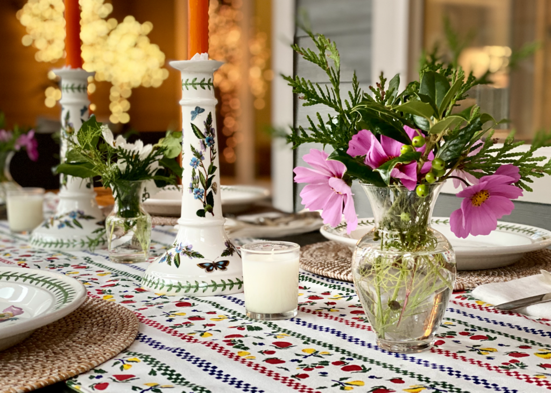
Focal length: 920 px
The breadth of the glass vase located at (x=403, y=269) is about 7.9 cm.
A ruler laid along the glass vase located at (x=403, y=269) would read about 12.8 cm.
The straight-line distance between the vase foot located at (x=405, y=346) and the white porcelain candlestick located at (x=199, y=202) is 28.3 cm.
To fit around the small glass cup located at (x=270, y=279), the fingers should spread 4.8 cm.
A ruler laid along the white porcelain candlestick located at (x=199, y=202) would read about 23.0 cm.
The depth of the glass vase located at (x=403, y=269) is 70.3 cm.
